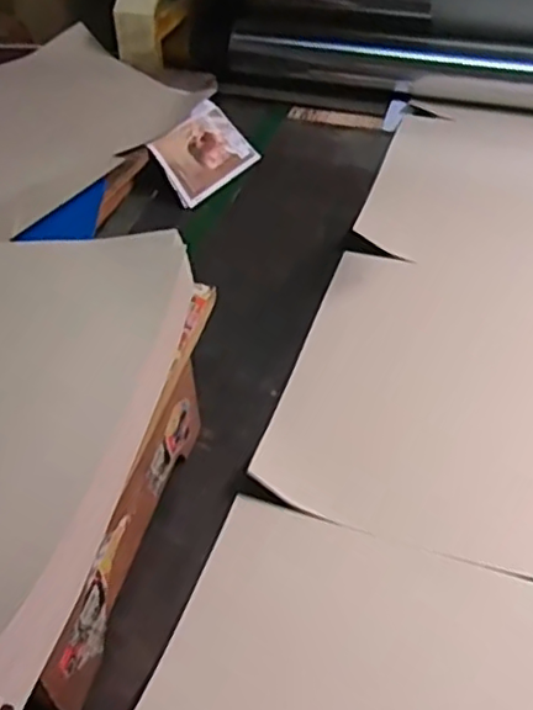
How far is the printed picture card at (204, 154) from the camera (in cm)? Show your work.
Endpoints: (166, 178), (236, 127)
Real size ~ 13.9 cm
Size in pixels = sqrt((236 - 166)**2 + (178 - 127)**2) = 87 px
Focal length ~ 720 px
Distance = focal length * real size / size in pixels = 720 * 13.9 / 87 = 115.0 cm
